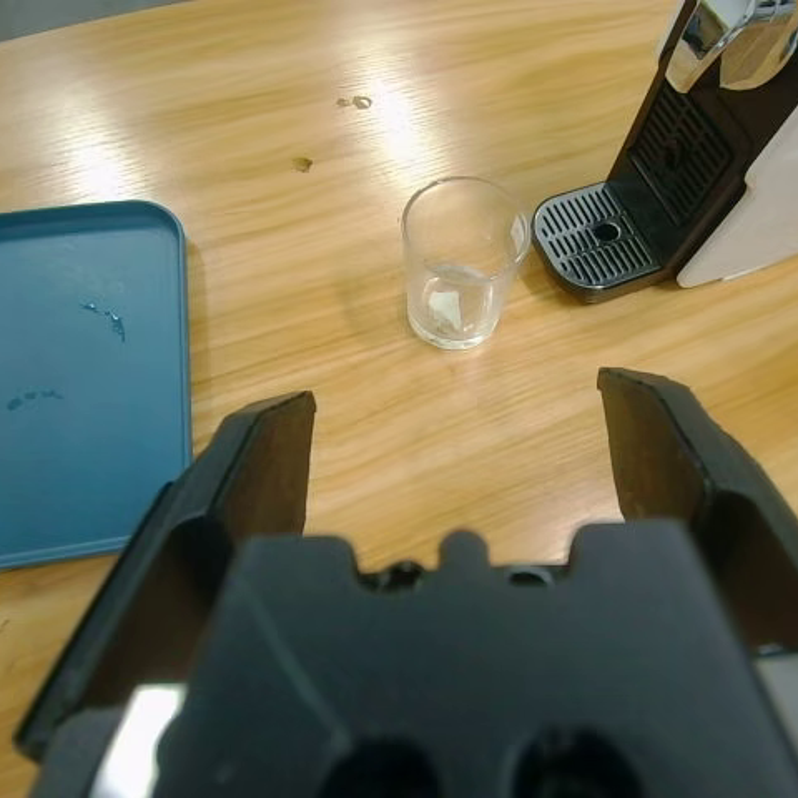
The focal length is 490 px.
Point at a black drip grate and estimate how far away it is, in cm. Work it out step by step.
Location: (679, 150)
Edge pixels: (646, 177), (709, 123)
Size in pixels = sqrt((709 - 646)^2 + (177 - 123)^2) = 83 px
Actual size: about 5.3 cm
Depth = focal length * actual size / size in pixels = 490 * 5.3 / 83 = 31.3 cm
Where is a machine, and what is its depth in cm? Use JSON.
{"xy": [790, 112], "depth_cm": 23.3}
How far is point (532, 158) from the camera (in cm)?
40.7
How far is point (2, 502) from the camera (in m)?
0.278
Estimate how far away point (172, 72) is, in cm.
39.8
